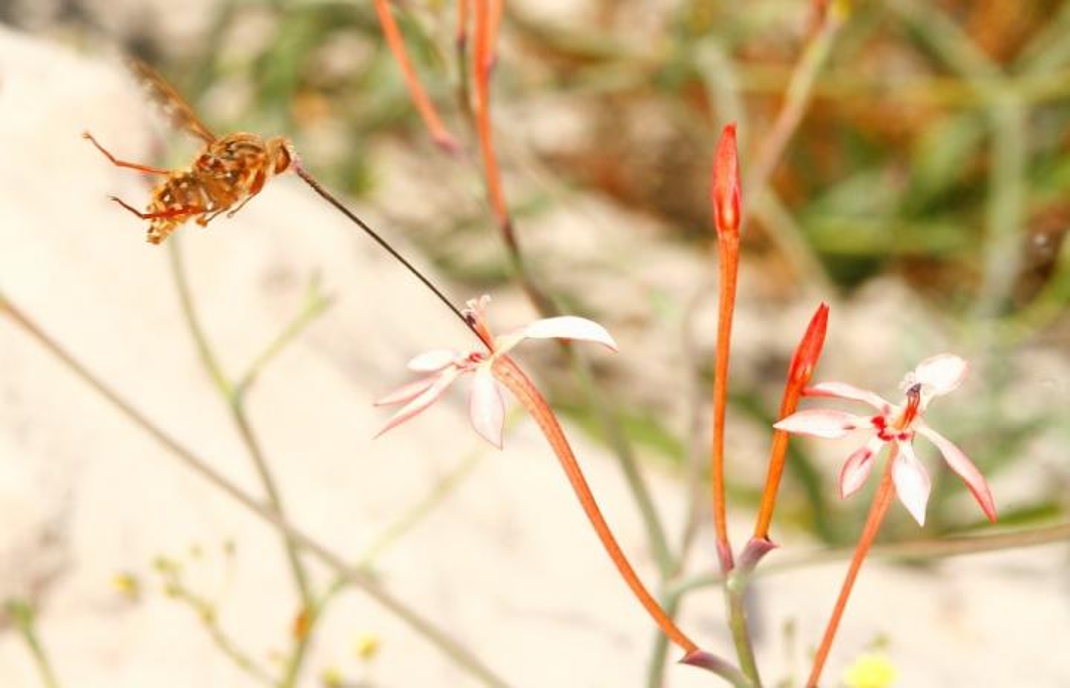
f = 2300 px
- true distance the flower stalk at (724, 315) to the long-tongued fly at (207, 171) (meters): 0.055
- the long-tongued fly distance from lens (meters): 0.238
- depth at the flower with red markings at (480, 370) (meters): 0.237
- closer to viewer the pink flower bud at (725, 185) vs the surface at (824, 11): pink flower bud at (725, 185)
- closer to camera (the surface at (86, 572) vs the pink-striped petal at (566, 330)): pink-striped petal at (566, 330)
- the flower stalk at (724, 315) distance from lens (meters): 0.235
